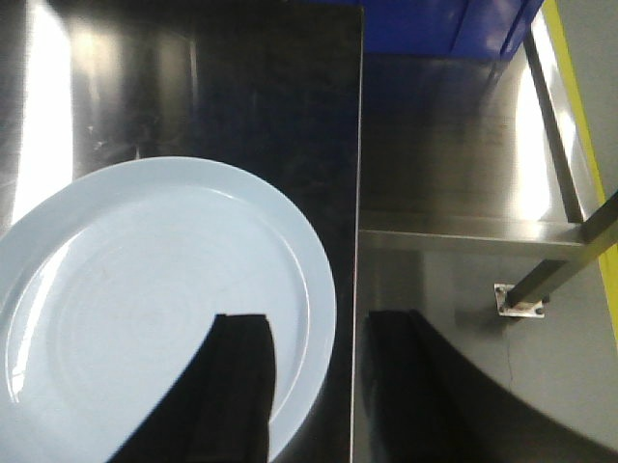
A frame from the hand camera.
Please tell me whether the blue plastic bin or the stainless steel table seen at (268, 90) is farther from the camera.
The blue plastic bin.

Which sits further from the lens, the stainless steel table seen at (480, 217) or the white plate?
The stainless steel table.

